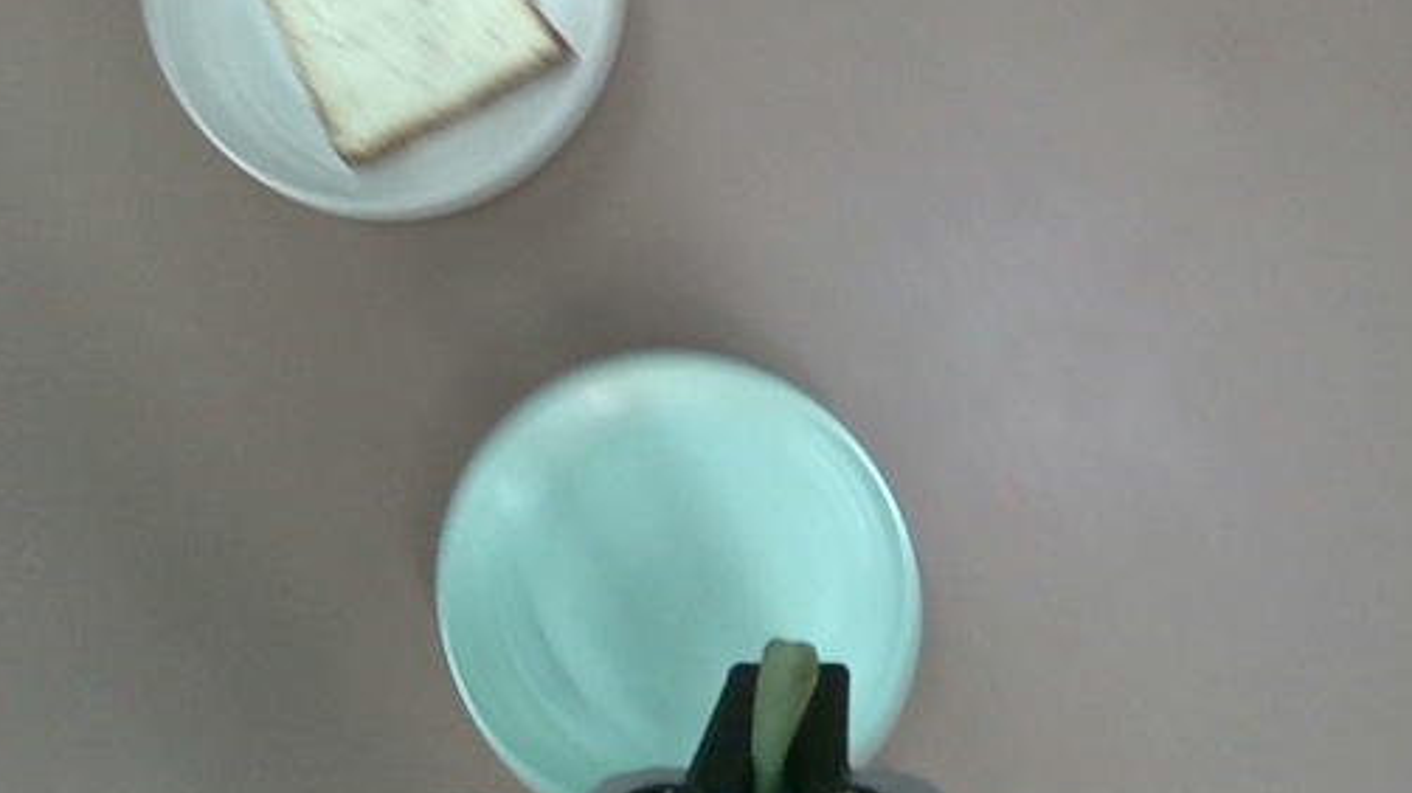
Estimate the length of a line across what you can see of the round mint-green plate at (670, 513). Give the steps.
True span ≈ 19.6 cm
Edge pixels: (440, 609), (906, 532)
Span in pixels = sqrt((906 - 440)^2 + (609 - 532)^2) = 472 px
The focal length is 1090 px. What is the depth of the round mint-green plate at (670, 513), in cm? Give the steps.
Depth = focal length * true span / span in pixels = 1090 * 19.6 / 472 = 45.3 cm
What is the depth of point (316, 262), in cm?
47.5
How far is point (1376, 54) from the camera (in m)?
0.465
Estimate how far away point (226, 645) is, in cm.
47.8
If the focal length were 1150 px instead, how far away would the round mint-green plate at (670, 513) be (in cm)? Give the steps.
Depth = focal length * true span / span in pixels = 1150 * 19.6 / 472 = 47.8 cm
